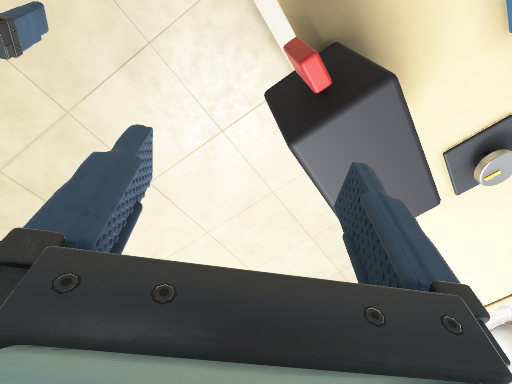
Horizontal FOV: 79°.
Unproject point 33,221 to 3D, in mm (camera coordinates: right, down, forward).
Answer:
(-58, 8, 80)

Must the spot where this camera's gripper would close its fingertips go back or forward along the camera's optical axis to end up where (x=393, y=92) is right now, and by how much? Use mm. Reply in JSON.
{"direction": "forward", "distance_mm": 135}

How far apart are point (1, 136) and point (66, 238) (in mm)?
1590

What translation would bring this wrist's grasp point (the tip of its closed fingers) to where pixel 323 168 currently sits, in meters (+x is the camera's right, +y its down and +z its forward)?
(0.074, -0.014, 0.176)

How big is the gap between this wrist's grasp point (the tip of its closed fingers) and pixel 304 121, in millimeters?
180

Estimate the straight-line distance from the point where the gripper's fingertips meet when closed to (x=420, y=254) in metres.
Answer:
0.08

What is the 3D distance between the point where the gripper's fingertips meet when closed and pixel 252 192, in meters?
1.49

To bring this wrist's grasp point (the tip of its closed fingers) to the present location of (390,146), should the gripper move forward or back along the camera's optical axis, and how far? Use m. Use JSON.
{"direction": "forward", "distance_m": 0.171}

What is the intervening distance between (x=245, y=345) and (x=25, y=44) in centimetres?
36.3

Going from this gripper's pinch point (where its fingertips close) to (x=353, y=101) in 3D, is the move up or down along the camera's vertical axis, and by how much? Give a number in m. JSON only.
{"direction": "up", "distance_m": 0.074}

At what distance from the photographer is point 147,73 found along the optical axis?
3.998 feet

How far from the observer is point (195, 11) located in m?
1.12

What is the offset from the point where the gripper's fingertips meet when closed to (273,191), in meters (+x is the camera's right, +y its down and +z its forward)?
(0.096, 0.008, 1.502)

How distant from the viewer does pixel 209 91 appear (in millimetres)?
1294

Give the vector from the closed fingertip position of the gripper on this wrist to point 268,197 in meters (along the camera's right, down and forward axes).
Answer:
(0.070, 0.041, 1.522)

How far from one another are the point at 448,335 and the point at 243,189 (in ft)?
5.12

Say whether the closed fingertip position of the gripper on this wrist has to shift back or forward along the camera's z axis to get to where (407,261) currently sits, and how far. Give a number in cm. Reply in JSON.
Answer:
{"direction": "back", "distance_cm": 5.6}

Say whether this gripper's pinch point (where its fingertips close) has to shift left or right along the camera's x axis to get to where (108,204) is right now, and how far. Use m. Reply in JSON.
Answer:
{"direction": "left", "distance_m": 0.042}

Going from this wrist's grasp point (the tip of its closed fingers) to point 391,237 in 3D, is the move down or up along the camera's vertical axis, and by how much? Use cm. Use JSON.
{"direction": "down", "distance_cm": 2.7}

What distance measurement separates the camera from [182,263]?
0.07m
